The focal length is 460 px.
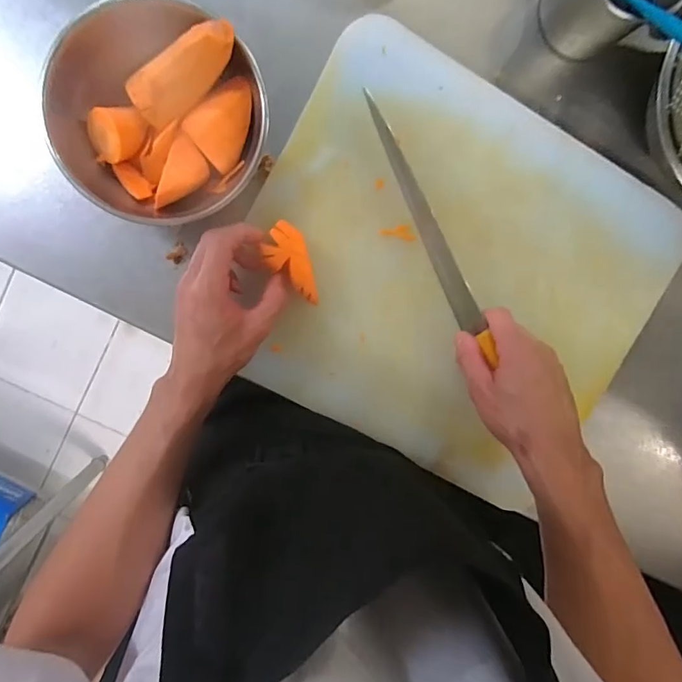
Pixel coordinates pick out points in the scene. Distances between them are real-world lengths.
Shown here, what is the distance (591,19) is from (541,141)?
12.0cm

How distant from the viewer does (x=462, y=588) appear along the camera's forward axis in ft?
0.904

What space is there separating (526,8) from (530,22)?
0.56 inches

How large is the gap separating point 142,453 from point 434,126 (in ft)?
1.233

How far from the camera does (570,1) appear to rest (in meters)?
0.453

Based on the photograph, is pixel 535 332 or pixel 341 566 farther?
pixel 535 332

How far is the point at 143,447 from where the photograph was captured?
347mm

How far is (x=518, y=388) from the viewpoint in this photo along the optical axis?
36.7cm

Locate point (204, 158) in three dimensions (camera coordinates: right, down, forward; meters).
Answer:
(-0.119, -0.157, 0.389)

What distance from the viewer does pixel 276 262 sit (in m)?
0.385

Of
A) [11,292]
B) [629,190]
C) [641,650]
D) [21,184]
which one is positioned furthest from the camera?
[11,292]

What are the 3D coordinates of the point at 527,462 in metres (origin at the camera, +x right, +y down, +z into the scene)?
(0.140, 0.093, 0.358)

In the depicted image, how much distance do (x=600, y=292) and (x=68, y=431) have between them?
4.414 ft

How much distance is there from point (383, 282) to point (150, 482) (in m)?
0.271

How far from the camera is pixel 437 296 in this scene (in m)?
0.451

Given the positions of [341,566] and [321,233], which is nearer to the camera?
[341,566]

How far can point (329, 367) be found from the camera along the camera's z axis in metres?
0.442

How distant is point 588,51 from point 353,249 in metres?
0.299

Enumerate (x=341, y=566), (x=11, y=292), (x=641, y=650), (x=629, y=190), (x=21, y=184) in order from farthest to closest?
(x=11, y=292)
(x=629, y=190)
(x=21, y=184)
(x=641, y=650)
(x=341, y=566)

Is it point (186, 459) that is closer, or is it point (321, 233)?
point (186, 459)

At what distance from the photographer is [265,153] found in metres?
0.425

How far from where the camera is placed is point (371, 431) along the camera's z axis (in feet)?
1.484

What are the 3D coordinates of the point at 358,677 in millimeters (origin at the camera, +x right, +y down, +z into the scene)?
(7, 139, 187)
